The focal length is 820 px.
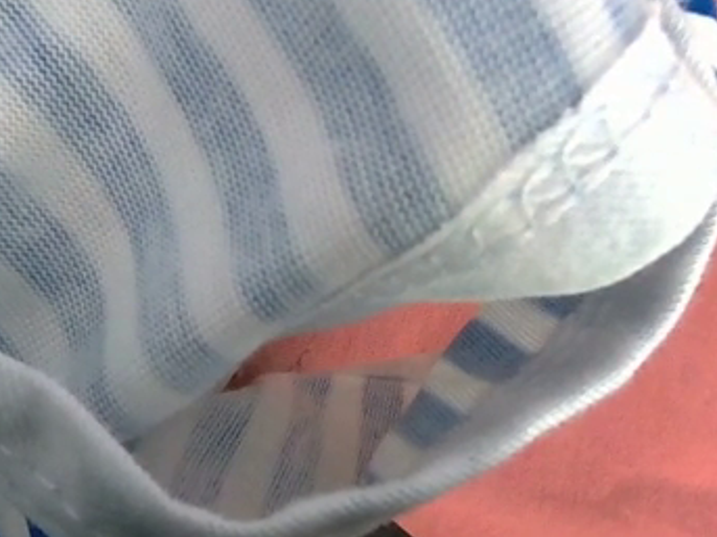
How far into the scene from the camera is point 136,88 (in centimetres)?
5.8

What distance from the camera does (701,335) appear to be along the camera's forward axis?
0.197 meters

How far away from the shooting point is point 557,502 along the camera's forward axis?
0.193 m

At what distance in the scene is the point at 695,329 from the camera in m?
0.195

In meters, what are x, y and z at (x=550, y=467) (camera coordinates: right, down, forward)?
(0.044, 0.046, 0.191)

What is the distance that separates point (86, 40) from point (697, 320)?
17.1 centimetres

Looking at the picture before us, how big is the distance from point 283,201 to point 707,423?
0.602 feet

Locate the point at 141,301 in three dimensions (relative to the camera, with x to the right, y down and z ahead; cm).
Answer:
(-1.6, 0.3, 6.0)

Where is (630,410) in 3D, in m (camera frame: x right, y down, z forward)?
(0.063, 0.033, 0.194)

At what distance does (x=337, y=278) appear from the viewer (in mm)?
52

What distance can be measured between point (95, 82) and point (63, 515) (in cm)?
3.3

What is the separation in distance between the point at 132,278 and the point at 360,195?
21mm

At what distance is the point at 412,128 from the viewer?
4.7cm

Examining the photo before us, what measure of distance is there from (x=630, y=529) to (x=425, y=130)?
184mm

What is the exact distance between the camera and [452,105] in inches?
1.82

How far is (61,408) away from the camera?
0.060 meters

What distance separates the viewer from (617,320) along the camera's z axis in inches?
3.44
